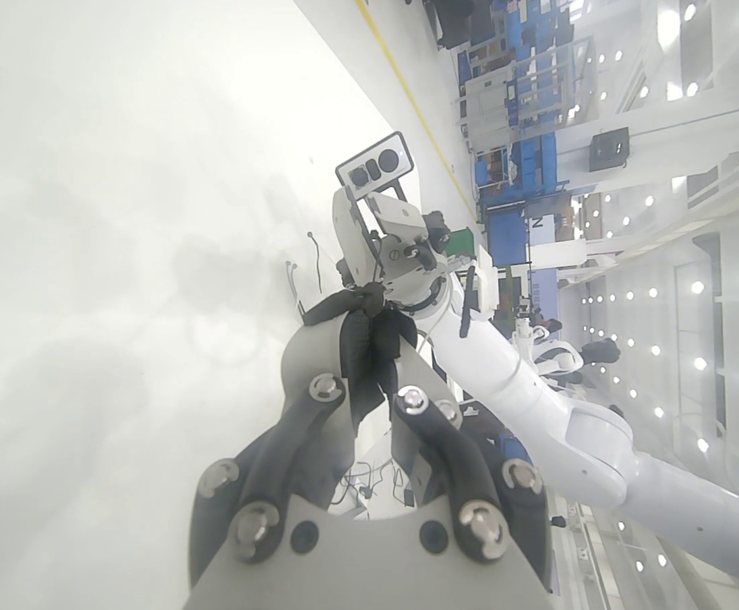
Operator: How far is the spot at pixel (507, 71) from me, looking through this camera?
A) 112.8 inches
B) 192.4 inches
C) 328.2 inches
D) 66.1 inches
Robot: B
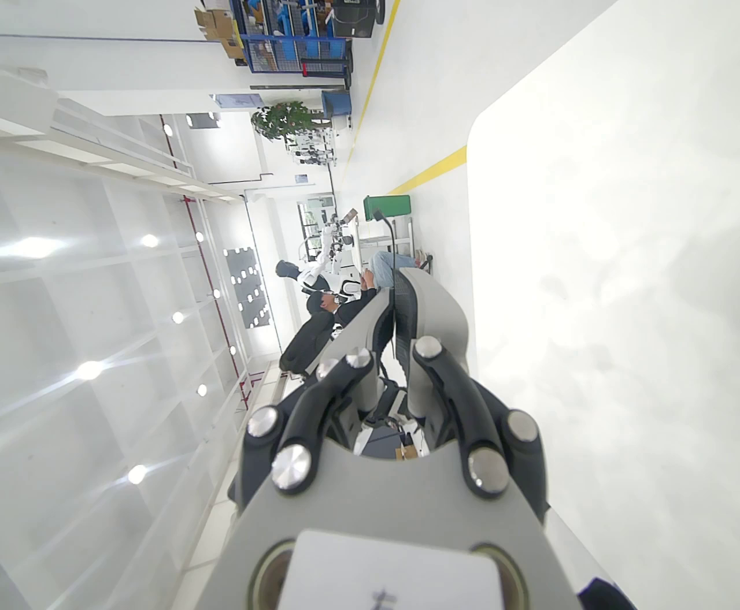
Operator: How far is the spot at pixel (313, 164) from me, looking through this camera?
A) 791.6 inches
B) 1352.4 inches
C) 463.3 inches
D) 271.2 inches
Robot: D
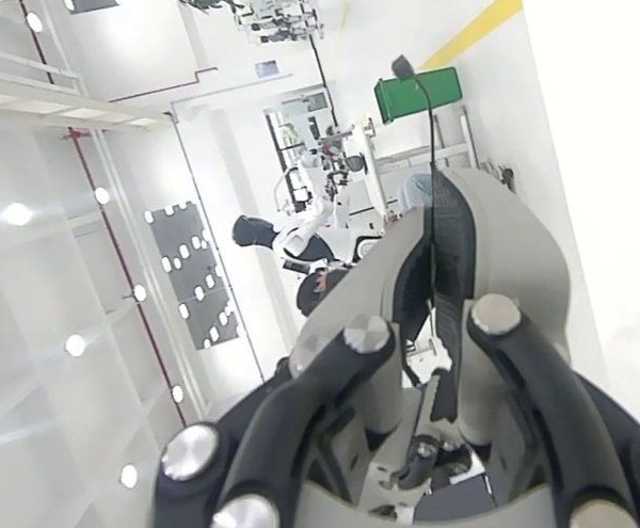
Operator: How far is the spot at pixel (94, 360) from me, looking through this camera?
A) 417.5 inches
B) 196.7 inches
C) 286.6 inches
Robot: C
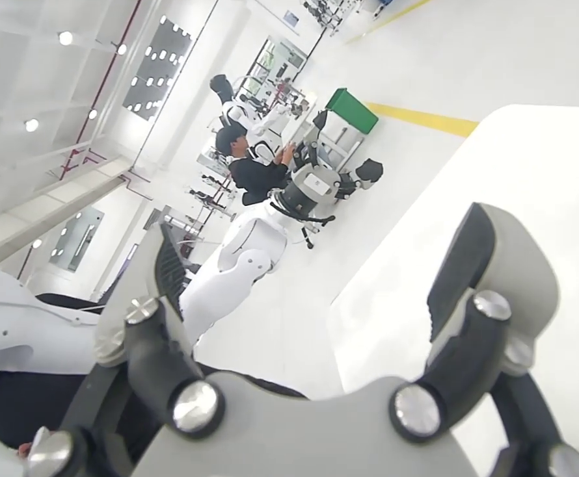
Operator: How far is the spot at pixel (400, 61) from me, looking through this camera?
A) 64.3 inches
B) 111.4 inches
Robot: B
